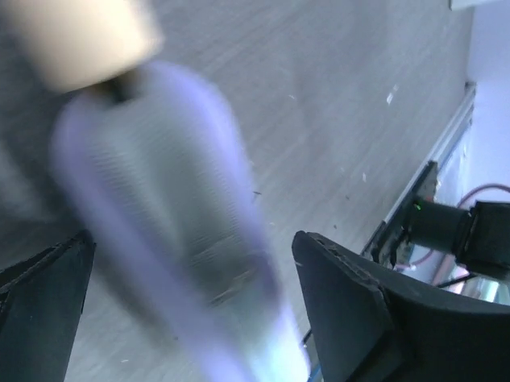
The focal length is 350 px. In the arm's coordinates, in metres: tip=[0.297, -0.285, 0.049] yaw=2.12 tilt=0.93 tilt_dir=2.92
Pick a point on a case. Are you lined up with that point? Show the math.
Case: at (163, 201)
Where the gripper would land, going straight down: (199, 237)
Gap right in the image ≈ -0.027 m
Gap up in the image ≈ 0.023 m
Image right, in the arm's axes = (cos(yaw), sin(yaw)) = (cos(2.12), sin(2.12)) = (-0.522, 0.853)
Image up, in the arm's axes = (-sin(yaw), cos(yaw)) = (-0.853, -0.522)
Move = gap right × image right + gap up × image up = -0.027 × (-0.522, 0.853) + 0.023 × (-0.853, -0.522) = (-0.006, -0.035) m
Target = tip + move = (0.297, -0.285) + (-0.006, -0.035) = (0.291, -0.320) m
Length of the move = √((-0.006)² + (-0.035)²) = 0.036 m
Lined up (within 0.02 m)? 0.036 ≥ 0.02, so no
